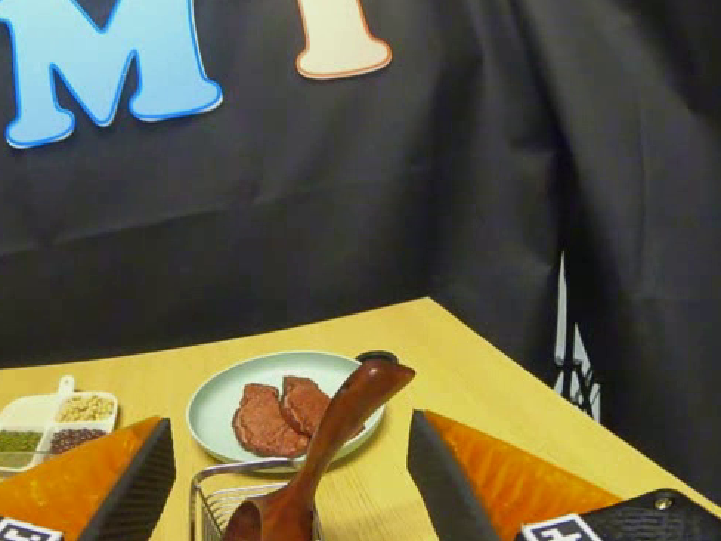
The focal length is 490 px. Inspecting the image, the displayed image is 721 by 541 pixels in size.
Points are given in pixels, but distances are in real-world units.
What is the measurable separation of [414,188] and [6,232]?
63.5 centimetres

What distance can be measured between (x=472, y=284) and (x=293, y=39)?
0.540m

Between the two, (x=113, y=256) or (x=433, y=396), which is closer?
(x=433, y=396)

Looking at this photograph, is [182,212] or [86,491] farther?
[182,212]

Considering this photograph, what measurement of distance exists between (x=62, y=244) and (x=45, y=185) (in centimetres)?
10.3

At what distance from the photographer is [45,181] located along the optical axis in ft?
1.842

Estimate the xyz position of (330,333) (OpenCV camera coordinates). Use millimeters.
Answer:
(-38, 94, 624)

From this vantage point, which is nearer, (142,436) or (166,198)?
(142,436)

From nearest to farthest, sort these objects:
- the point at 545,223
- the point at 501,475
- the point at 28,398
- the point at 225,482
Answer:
1. the point at 501,475
2. the point at 225,482
3. the point at 28,398
4. the point at 545,223

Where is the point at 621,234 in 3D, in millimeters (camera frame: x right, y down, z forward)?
(411, -52, 666)

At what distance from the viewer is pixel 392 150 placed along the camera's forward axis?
0.723m

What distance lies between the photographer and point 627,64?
601 millimetres

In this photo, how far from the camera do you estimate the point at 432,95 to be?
0.712 meters

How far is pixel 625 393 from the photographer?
2.300 ft

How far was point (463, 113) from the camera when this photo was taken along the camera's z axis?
0.741 m

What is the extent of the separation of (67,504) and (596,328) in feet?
2.761

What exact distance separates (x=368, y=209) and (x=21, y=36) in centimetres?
62.7

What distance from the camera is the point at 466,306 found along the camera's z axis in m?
0.815

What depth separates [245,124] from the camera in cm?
65.9

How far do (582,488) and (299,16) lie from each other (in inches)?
29.88

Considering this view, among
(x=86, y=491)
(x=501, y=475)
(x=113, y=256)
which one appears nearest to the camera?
(x=86, y=491)

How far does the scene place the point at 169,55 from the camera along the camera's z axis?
0.591 meters

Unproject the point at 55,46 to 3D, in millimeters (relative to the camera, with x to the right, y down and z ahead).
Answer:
(-436, -365, 515)
